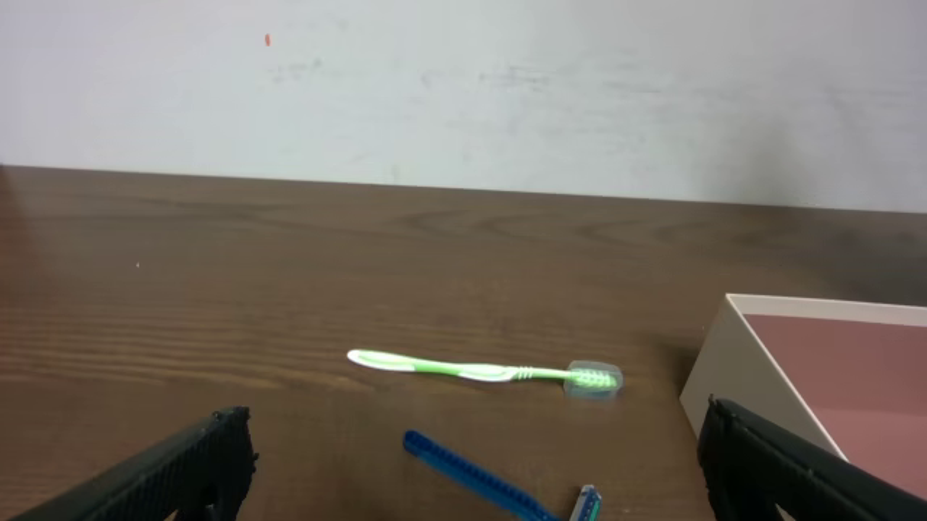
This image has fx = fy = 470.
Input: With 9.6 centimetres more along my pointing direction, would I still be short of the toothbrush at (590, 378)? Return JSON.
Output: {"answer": true}
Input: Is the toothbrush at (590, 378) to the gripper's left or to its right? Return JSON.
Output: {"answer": "right"}
